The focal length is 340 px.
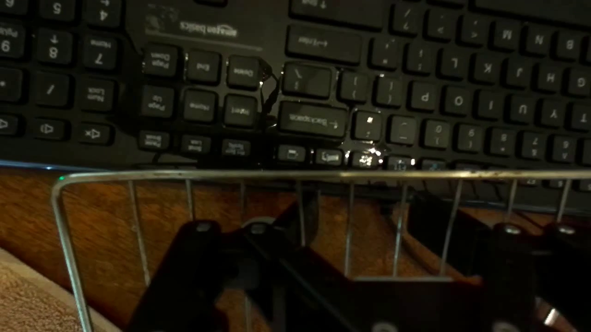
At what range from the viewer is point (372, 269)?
20.4 centimetres

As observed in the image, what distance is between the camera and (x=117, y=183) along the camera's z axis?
182 millimetres

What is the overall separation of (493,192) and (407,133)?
0.198 feet

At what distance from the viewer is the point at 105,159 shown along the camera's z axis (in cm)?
16.0

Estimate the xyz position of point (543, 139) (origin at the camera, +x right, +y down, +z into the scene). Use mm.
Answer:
(136, -15, 187)

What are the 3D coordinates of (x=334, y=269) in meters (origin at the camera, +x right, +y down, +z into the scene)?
(0.010, 0.028, 0.092)

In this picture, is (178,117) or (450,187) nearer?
(178,117)

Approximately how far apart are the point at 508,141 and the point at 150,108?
0.610 feet

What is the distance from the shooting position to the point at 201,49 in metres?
0.163

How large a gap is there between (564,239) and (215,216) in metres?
0.156

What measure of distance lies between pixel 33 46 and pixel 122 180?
0.238 feet

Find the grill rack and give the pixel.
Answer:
[207,175]

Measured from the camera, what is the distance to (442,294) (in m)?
0.091

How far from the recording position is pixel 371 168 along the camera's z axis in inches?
6.90

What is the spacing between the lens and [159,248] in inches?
7.49

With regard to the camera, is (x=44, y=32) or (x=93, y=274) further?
(x=93, y=274)

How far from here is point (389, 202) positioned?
0.193 m
